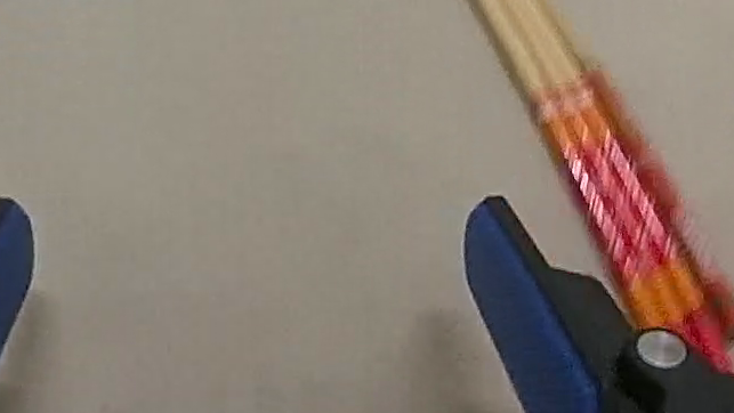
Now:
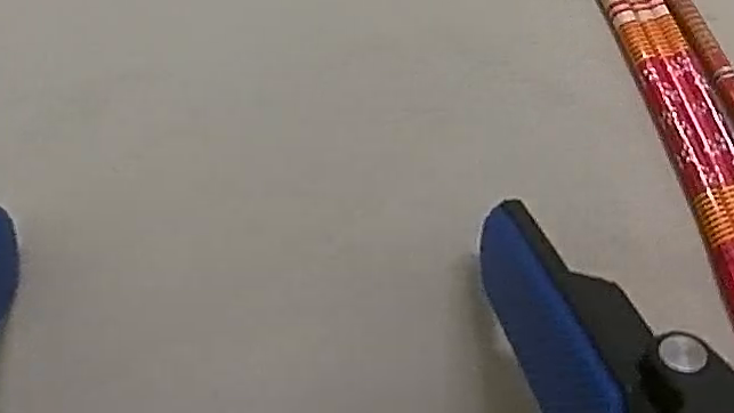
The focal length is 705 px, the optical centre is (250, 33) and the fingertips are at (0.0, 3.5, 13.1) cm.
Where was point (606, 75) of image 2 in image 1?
[528, 169]
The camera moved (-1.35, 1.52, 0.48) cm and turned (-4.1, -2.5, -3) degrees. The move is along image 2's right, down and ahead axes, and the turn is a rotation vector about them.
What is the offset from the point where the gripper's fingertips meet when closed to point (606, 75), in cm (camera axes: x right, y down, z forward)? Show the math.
In image 1: (528, 169)
Lens distortion: too large to triangulate
Depth by eye ≈ 15.2 cm
Right of the camera ≈ 8.5 cm
Down from the camera ≈ 1.0 cm
Offset = (right, down, depth) - fingertips = (8.5, 1.0, 15.2) - (0.0, 3.5, 13.1) = (8.5, -2.5, 2.1) cm
Would the fingertips close on that exact spot? no
